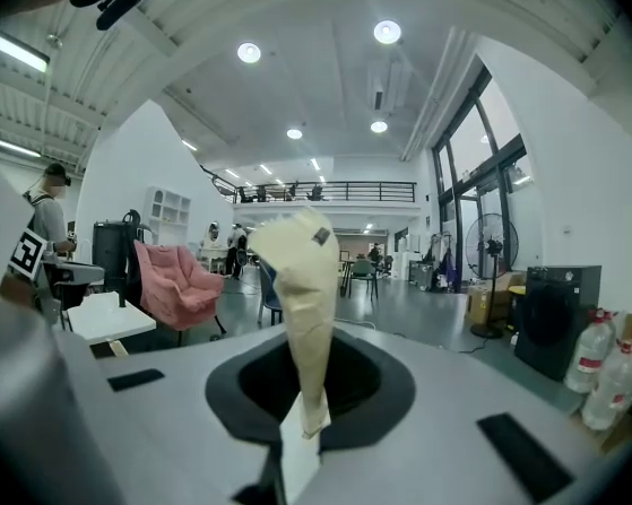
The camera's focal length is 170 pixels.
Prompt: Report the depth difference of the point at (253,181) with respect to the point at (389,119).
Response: Approximately 14.9 feet

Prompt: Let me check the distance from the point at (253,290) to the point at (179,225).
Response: Approximately 7.0 feet

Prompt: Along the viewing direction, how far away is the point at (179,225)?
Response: Approximately 9.9 feet

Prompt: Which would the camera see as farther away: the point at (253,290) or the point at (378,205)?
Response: The point at (378,205)

